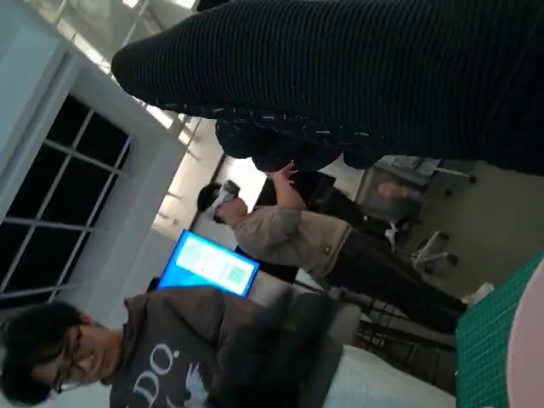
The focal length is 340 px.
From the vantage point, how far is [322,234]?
163.7 cm

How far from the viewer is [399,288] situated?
1619 mm

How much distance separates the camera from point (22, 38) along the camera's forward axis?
1.737 m

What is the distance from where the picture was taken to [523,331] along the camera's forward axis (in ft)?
0.846

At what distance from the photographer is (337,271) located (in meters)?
1.623

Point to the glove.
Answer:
(356,77)

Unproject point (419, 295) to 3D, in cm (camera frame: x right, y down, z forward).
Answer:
(70.5, 44.1, 161.9)

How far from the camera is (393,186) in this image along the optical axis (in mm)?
4292

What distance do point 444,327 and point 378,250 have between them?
0.460 m

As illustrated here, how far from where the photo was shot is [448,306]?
1634 mm

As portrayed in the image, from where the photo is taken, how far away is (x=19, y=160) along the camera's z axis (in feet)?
5.745

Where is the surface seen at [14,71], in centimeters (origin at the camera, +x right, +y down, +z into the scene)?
(-129.5, -65.9, 171.8)
